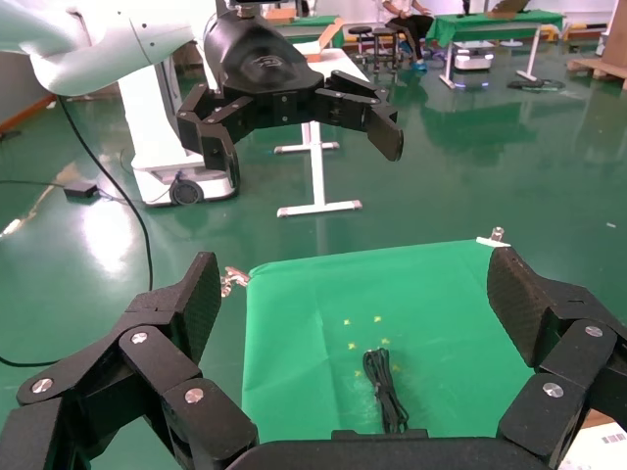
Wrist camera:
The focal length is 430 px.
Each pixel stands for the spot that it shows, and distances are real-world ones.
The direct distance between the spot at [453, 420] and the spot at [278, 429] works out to 26.1 cm.
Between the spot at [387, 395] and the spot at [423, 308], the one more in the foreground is the spot at [387, 395].
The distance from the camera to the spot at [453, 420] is 63.0 cm.
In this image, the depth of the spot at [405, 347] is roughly 75.1 cm.
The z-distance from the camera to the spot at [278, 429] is 63.0 cm.
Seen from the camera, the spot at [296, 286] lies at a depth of 90.9 cm.
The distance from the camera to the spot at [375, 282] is 90.4 cm.
